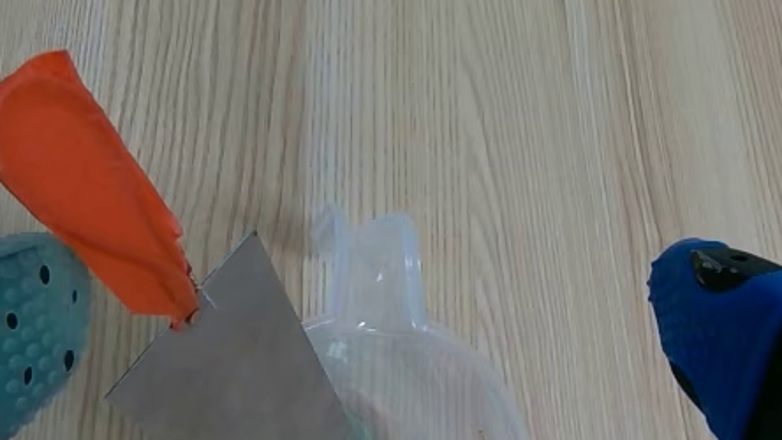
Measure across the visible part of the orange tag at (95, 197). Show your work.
Physical size: about 1.5 cm
Edges: (49, 230), (140, 167)
Apparent size = sqrt((140 - 49)^2 + (230 - 167)^2) = 111 px
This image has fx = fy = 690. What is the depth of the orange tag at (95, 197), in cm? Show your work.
Depth = focal length * physical size / apparent size = 690 * 1.5 / 111 = 9.3 cm
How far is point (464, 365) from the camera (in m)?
0.201
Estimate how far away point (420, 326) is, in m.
0.201
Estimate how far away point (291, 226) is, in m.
0.285
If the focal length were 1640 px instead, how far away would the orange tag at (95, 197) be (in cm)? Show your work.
Depth = focal length * physical size / apparent size = 1640 * 1.5 / 111 = 22.2 cm
